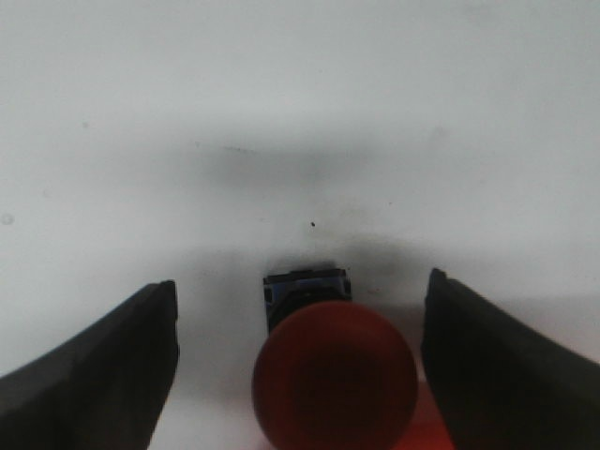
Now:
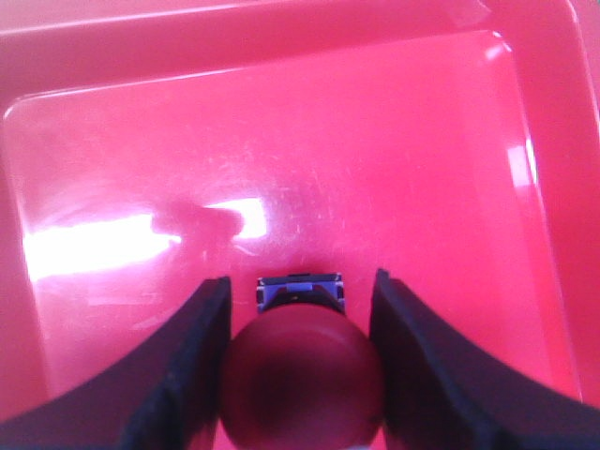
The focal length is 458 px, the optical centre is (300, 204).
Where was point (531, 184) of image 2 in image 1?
out of view
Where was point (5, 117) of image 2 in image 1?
out of view
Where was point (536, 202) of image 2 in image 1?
out of view
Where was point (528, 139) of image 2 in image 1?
out of view
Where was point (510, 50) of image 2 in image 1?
out of view
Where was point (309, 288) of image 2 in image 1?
on the gripper
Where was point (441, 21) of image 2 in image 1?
out of view
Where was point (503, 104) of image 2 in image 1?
out of view
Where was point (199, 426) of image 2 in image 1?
on the gripper
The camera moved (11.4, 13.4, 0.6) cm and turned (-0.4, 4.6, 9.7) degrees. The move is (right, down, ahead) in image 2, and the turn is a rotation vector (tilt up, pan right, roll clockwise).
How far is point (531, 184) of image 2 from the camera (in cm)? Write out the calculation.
Same point in image 1: out of view, so can't triangulate
Estimated depth ≈ 21.4 cm
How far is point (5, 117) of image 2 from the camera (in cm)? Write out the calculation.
Same point in image 1: out of view, so can't triangulate
Estimated depth ≈ 17.1 cm
